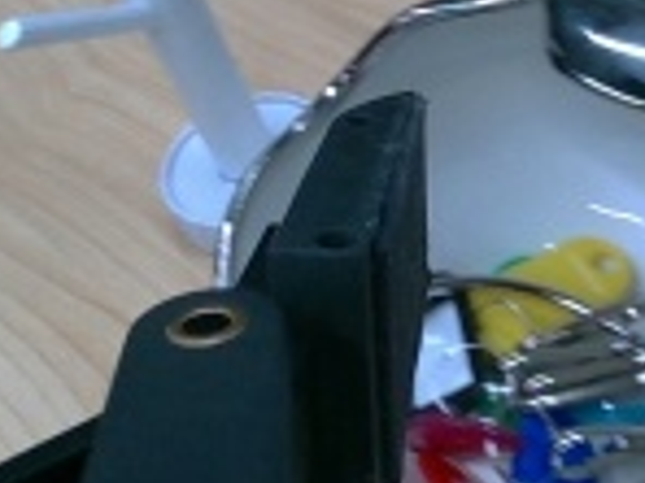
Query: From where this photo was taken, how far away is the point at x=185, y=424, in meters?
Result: The point at x=185, y=424 sits about 0.064m away.
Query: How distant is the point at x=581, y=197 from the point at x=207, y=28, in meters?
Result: They're about 0.116m apart.
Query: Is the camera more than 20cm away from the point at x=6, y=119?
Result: yes
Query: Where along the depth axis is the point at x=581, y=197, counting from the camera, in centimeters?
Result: 22.4cm from the camera.
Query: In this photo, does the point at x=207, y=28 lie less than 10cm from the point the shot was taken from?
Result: no
